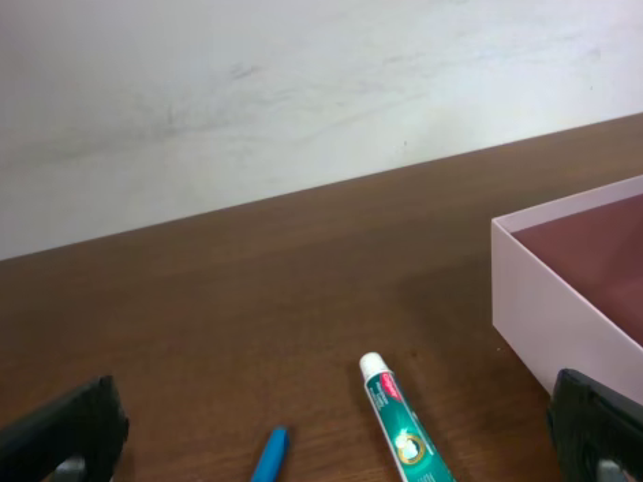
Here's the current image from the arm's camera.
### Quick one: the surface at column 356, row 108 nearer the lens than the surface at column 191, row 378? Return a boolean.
False

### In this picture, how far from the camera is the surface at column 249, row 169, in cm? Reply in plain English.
The distance between the lens and the surface at column 249, row 169 is 59.4 cm.

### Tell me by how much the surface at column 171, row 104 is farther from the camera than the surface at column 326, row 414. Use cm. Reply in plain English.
Seen from the camera, the surface at column 171, row 104 lies further off than the surface at column 326, row 414 by about 24.9 cm.

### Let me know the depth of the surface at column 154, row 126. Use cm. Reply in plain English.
The surface at column 154, row 126 appears at a camera distance of 55.4 cm.

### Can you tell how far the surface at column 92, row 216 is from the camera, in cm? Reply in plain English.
The camera sees the surface at column 92, row 216 at a depth of 60.6 cm.

